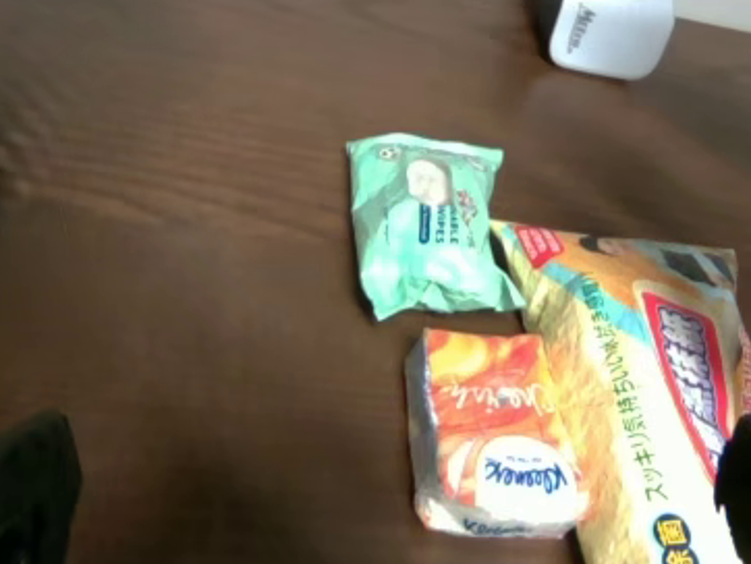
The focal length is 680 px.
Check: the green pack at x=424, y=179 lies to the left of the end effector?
no

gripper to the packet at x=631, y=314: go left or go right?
right

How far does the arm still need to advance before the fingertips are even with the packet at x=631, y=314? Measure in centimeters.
14.5

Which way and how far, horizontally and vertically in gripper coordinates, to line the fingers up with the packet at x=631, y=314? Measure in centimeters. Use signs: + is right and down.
[9.1, 7.6]

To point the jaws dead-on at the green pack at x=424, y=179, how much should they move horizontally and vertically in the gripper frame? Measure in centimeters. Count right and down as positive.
[1.4, 5.3]

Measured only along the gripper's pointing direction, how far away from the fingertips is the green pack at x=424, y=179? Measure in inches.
8.8

